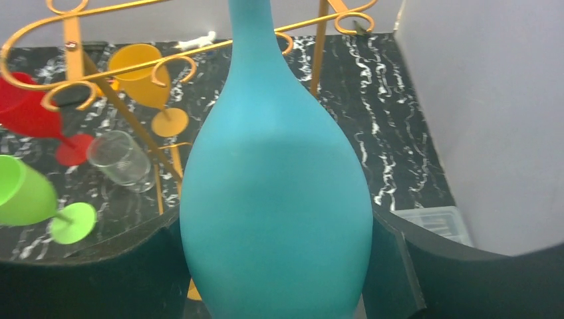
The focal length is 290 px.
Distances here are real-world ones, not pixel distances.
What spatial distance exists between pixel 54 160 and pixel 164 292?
0.631 m

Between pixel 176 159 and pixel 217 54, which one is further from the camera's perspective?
pixel 217 54

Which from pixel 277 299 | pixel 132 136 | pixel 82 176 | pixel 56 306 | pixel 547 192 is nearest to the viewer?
pixel 56 306

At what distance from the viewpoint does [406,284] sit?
7.2 centimetres

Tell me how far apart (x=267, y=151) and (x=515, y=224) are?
46.3 cm

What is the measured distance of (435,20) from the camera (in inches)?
22.01

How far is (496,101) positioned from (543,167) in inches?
4.61

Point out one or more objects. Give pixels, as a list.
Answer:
- hooks (169, 66)

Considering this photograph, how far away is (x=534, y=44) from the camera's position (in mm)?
355

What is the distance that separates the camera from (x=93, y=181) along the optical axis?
0.540m

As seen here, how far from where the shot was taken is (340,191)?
0.082 metres

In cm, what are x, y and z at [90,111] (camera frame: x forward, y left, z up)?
(62.2, 41.9, 11.1)

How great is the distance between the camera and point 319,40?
32.6 centimetres

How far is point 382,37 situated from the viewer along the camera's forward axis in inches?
28.98

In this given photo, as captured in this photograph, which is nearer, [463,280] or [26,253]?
[463,280]

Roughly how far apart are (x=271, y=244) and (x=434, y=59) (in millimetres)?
625

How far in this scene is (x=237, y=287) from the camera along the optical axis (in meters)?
0.082

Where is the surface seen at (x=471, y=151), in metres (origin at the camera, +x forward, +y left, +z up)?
(0.474, -0.314, 0.019)
